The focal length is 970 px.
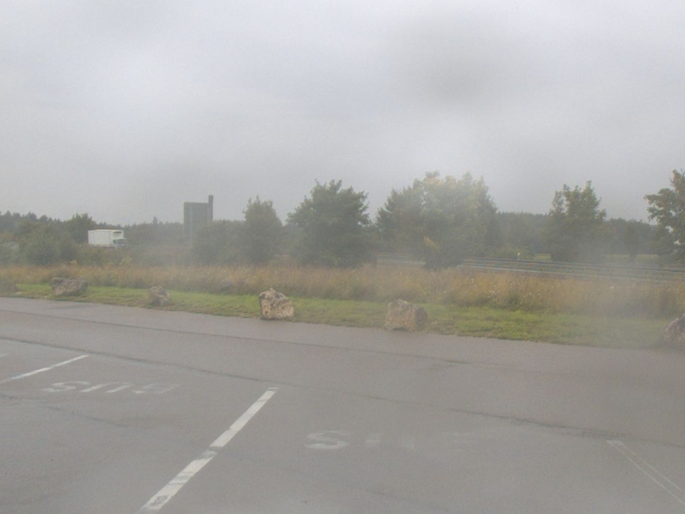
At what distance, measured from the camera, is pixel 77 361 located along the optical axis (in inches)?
611

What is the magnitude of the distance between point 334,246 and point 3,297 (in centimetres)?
4234

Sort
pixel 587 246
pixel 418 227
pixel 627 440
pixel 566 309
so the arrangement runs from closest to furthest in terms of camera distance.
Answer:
pixel 627 440 → pixel 566 309 → pixel 418 227 → pixel 587 246

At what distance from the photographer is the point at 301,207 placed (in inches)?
3038

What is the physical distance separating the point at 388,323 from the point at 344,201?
56.1 m

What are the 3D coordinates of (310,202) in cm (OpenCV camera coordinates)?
(-249, -407, 7577)

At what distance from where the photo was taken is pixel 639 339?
54.8 feet

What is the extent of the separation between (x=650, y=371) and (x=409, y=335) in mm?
6701

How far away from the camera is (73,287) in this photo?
32.1 meters

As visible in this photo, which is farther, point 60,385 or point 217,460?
point 60,385

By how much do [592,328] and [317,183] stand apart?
6026 cm

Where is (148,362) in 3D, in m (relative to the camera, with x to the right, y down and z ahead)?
(-3.06, 1.59, 15.51)

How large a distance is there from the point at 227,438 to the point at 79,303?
22.8 meters

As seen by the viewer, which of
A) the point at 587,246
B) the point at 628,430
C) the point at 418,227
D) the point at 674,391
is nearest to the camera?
the point at 628,430

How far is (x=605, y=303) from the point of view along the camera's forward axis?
2041 cm

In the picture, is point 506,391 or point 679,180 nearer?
point 506,391

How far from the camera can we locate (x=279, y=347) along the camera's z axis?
1735 cm

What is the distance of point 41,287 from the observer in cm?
3808

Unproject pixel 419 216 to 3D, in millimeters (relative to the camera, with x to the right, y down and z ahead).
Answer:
(4525, -2282, 56523)

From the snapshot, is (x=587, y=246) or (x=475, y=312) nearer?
(x=475, y=312)

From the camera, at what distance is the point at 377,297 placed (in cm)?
2507

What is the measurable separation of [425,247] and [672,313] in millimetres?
37936

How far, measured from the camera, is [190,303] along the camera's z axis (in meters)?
27.8
